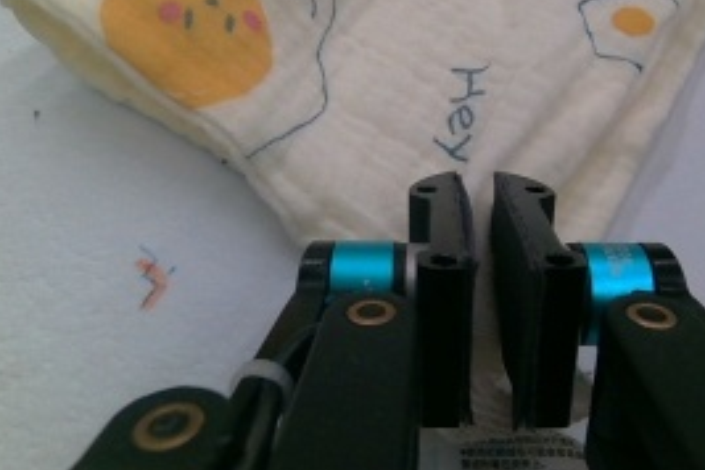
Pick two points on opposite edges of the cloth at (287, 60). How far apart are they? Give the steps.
Physical span ≈ 14.5 cm
Endpoints: (62, 60), (693, 60)
Span in the image = 693 − 62 = 631 px
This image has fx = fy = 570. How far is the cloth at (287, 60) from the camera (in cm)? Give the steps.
Distance = focal length × physical span / span in the image = 570 × 14.5 / 631 = 13.1 cm
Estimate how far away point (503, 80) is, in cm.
11.9
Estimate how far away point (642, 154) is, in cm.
12.6
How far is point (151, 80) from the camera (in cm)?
9.9
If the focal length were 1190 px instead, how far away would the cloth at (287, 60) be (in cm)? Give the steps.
Distance = focal length × physical span / span in the image = 1190 × 14.5 / 631 = 27.3 cm
